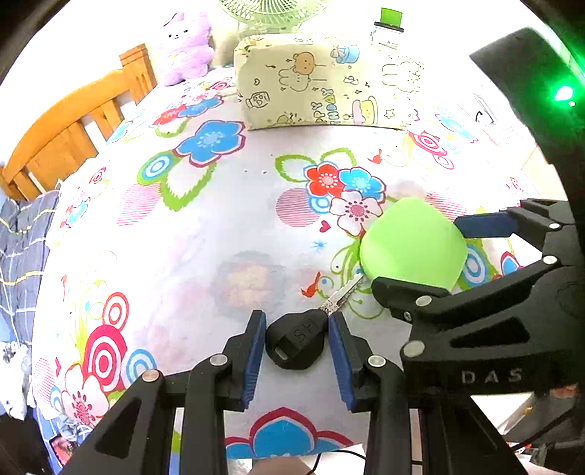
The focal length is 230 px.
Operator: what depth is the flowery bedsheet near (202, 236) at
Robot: The camera is 6.2 inches from the flowery bedsheet near (202, 236).
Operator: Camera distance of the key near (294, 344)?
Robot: 4.2 inches.
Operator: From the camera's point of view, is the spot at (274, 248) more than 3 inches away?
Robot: Yes.
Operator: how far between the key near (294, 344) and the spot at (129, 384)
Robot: About 4.5 inches.
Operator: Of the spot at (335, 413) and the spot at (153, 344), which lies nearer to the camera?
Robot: The spot at (335, 413), I think.
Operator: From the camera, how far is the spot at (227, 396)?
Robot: 2.4 inches from the camera.
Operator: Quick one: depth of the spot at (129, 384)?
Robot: The depth is 3.8 inches.
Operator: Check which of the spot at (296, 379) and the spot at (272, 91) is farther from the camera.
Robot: The spot at (272, 91), it's more distant.
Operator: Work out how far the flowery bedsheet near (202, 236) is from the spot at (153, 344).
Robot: Close to 3.3 inches.
